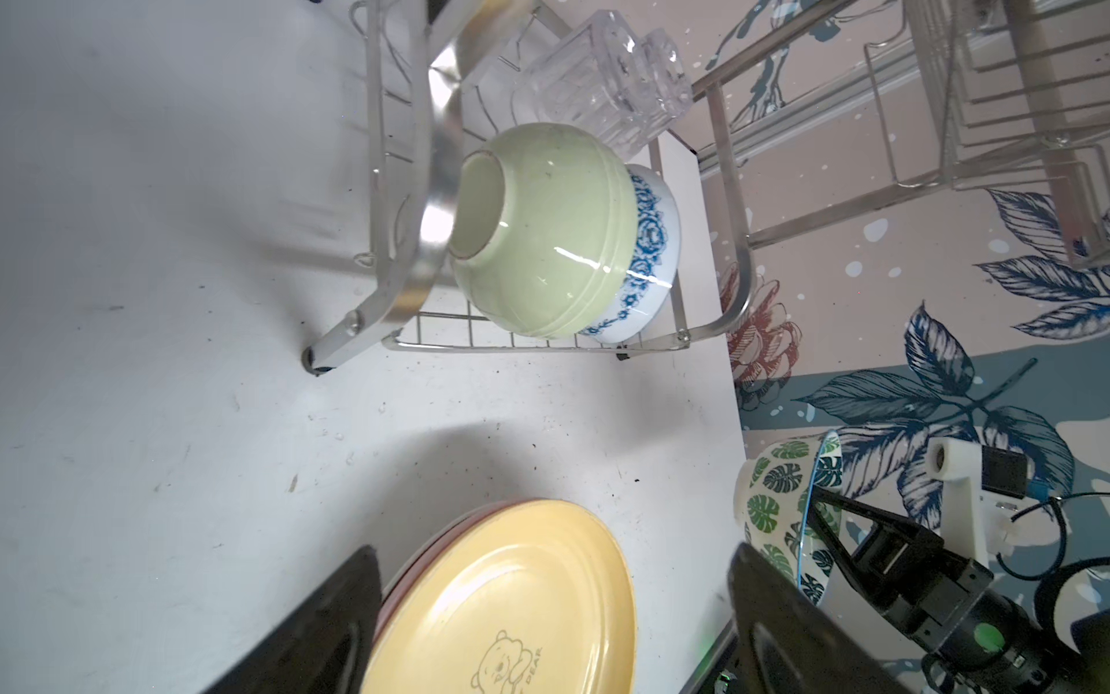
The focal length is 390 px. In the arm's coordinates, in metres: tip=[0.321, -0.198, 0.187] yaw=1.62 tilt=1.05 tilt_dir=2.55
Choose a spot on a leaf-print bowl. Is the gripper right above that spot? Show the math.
Leaf-print bowl: pixel (799, 464)
Where the gripper would land: (311, 514)
Error right in the image ≈ 0.244 m
Error up in the image ≈ 0.023 m
Image right, in the arm's axes = (cos(yaw), sin(yaw)) = (cos(1.62), sin(1.62)) = (-0.049, 0.999)
Image up, in the arm's axes = (-sin(yaw), cos(yaw)) = (-0.999, -0.049)
Move = error right × image right + error up × image up = 0.244 × (-0.049, 0.999) + 0.023 × (-0.999, -0.049) = (-0.035, 0.243) m
Goal = tip + move = (0.321, -0.198) + (-0.035, 0.243) = (0.286, 0.045) m
Length of the move = √((-0.035)² + 0.243²) = 0.246 m
Lined up (within 0.02 m)? 0.246 ≥ 0.02, so no
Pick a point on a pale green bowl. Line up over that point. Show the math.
Pale green bowl: pixel (545, 218)
Where the gripper would land: (311, 514)
Error right in the image ≈ 0.027 m
Error up in the image ≈ 0.115 m
Image right, in the arm's axes = (cos(yaw), sin(yaw)) = (cos(1.62), sin(1.62)) = (-0.049, 0.999)
Image up, in the arm's axes = (-sin(yaw), cos(yaw)) = (-0.999, -0.049)
Move = error right × image right + error up × image up = 0.027 × (-0.049, 0.999) + 0.115 × (-0.999, -0.049) = (-0.116, 0.021) m
Goal = tip + move = (0.321, -0.198) + (-0.116, 0.021) = (0.205, -0.177) m
Length of the move = √((-0.116)² + 0.021²) = 0.118 m
Already lined up (within 0.02 m)? 0.118 ≥ 0.02, so no
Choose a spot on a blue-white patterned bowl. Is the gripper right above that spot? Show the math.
Blue-white patterned bowl: pixel (653, 266)
Where the gripper would land: (311, 514)
Error right in the image ≈ 0.117 m
Error up in the image ≈ 0.127 m
Image right, in the arm's axes = (cos(yaw), sin(yaw)) = (cos(1.62), sin(1.62)) = (-0.049, 0.999)
Image up, in the arm's axes = (-sin(yaw), cos(yaw)) = (-0.999, -0.049)
Move = error right × image right + error up × image up = 0.117 × (-0.049, 0.999) + 0.127 × (-0.999, -0.049) = (-0.133, 0.111) m
Goal = tip + move = (0.321, -0.198) + (-0.133, 0.111) = (0.188, -0.087) m
Length of the move = √((-0.133)² + 0.111²) = 0.173 m
Lined up (within 0.02 m)? 0.173 ≥ 0.02, so no
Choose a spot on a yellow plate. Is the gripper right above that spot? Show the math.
Yellow plate: pixel (514, 617)
Where the gripper would land: (311, 514)
Error right in the image ≈ 0.115 m
Error up in the image ≈ -0.063 m
Image right, in the arm's axes = (cos(yaw), sin(yaw)) = (cos(1.62), sin(1.62)) = (-0.049, 0.999)
Image up, in the arm's axes = (-sin(yaw), cos(yaw)) = (-0.999, -0.049)
Move = error right × image right + error up × image up = 0.115 × (-0.049, 0.999) + (-0.063) × (-0.999, -0.049) = (0.057, 0.118) m
Goal = tip + move = (0.321, -0.198) + (0.057, 0.118) = (0.378, -0.080) m
Length of the move = √(0.057² + 0.118²) = 0.131 m
Lined up (within 0.02 m)? 0.131 ≥ 0.02, so no
